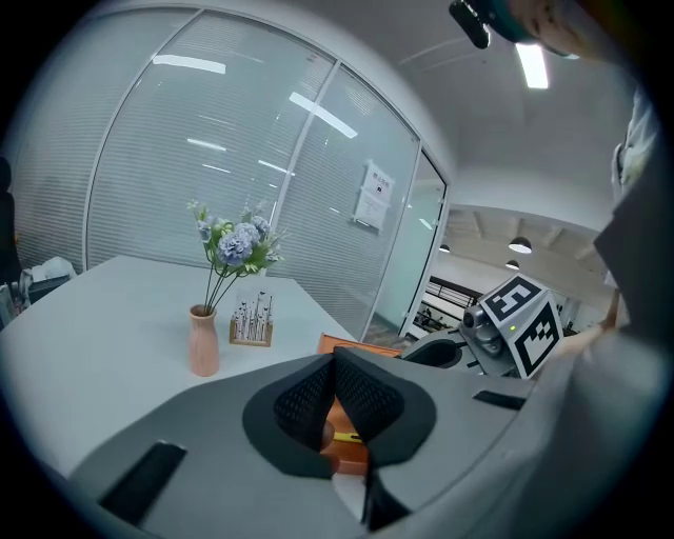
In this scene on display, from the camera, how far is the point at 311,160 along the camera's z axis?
0.856 metres

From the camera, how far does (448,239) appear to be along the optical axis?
3.945m

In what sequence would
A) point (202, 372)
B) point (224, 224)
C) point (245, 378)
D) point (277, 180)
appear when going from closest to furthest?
1. point (245, 378)
2. point (224, 224)
3. point (202, 372)
4. point (277, 180)

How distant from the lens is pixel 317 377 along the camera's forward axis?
76 millimetres

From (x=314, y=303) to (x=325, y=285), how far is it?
0.471 m

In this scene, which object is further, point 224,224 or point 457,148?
point 457,148

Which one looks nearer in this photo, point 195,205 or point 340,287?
point 195,205

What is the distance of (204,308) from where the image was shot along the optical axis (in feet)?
0.733

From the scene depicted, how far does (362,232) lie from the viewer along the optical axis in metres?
1.243

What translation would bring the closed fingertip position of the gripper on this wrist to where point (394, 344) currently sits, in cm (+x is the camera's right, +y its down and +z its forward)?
(76.2, 95.8, 184.6)

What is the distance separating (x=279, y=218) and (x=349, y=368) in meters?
0.925

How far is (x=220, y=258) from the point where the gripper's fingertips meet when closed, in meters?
0.187

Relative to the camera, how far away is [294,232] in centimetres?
94.0

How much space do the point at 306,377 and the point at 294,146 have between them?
1067 millimetres

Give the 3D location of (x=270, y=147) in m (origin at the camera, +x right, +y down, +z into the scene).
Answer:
(-0.366, -0.668, 0.706)

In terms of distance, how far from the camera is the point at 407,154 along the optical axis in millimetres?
1279

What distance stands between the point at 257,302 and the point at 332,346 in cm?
20.6

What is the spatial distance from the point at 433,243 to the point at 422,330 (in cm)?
140.7

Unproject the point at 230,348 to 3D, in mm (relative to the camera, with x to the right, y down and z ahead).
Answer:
(-249, 185, 307)

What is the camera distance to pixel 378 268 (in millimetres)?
1482

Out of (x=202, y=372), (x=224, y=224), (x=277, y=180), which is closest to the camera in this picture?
(x=224, y=224)

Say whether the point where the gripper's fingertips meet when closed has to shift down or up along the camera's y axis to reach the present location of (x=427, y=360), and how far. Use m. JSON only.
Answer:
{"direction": "down", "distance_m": 0.067}

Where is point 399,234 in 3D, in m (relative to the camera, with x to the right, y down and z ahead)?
(0.623, -0.356, 1.504)

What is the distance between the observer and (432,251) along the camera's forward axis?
6.734 ft

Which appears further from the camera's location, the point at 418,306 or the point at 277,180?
the point at 418,306

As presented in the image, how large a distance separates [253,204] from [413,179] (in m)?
1.495

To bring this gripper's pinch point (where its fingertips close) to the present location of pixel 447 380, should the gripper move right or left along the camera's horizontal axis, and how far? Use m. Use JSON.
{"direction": "right", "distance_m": 0.038}
